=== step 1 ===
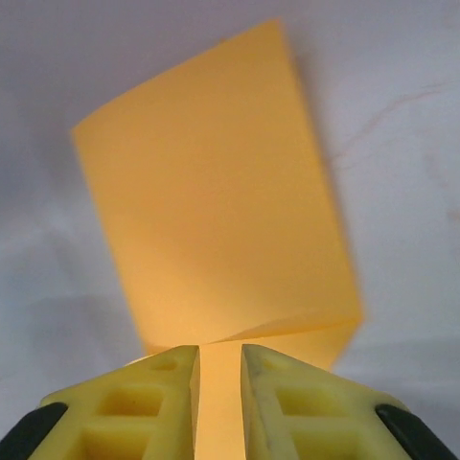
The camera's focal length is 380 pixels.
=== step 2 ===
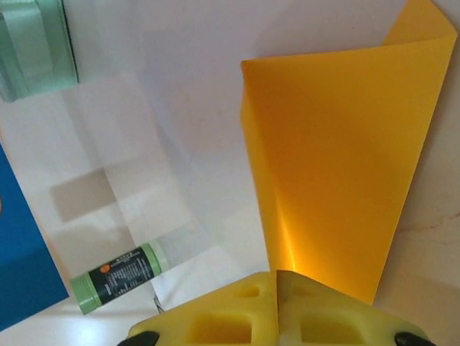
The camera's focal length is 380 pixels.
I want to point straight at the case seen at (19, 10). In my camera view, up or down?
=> up
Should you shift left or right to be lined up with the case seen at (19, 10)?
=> left
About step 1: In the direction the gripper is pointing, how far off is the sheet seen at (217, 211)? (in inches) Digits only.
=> 2.4
